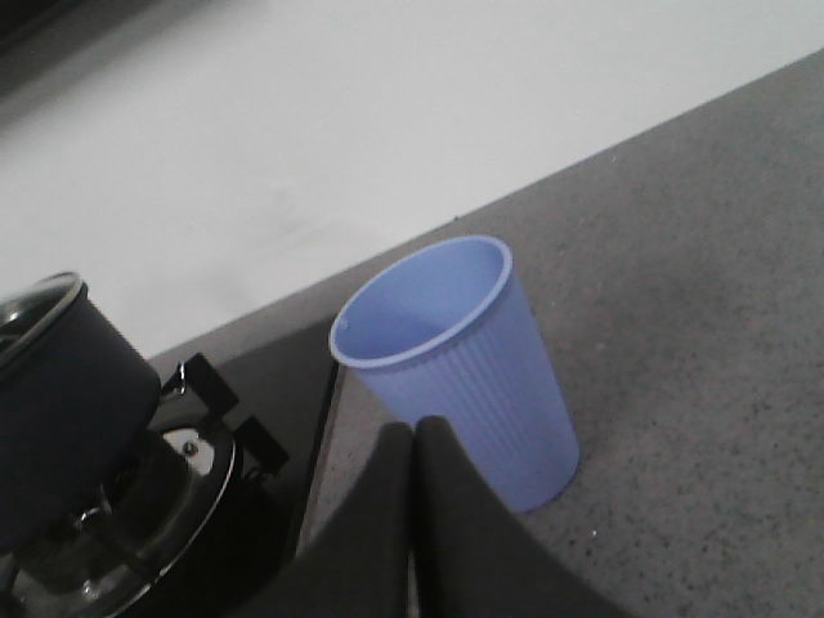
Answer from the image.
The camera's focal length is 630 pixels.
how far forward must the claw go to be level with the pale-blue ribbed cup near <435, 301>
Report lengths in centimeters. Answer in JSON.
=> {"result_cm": 17.2}
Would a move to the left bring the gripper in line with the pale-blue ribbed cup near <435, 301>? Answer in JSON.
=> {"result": false}
